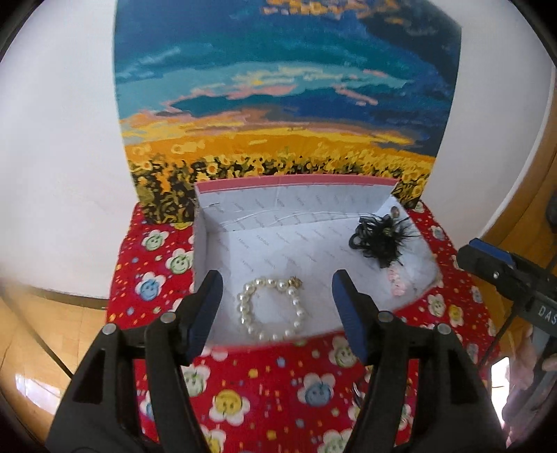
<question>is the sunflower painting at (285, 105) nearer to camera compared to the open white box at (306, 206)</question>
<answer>yes</answer>
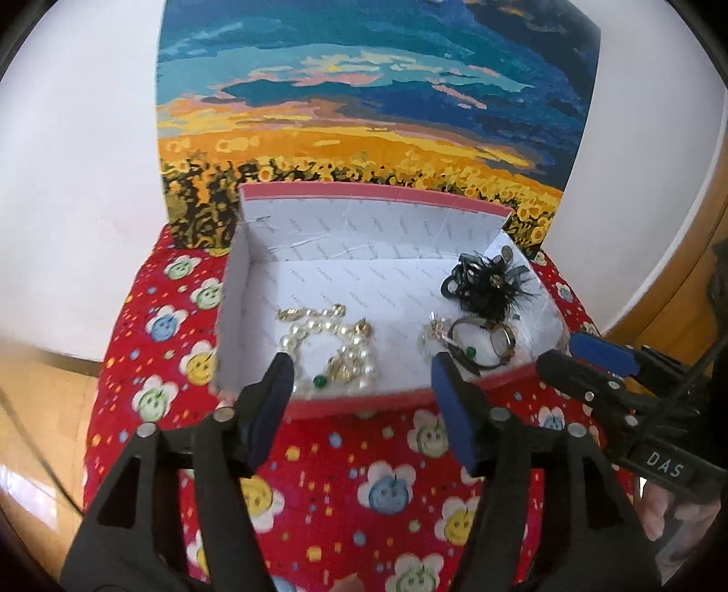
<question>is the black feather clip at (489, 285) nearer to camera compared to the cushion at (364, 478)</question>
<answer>no</answer>
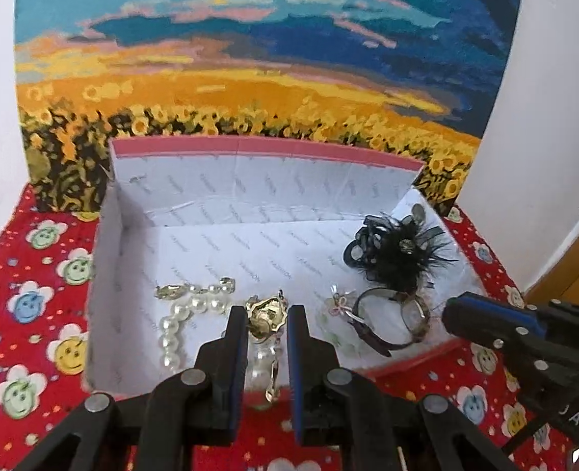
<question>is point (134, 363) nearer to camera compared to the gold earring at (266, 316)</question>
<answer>no</answer>
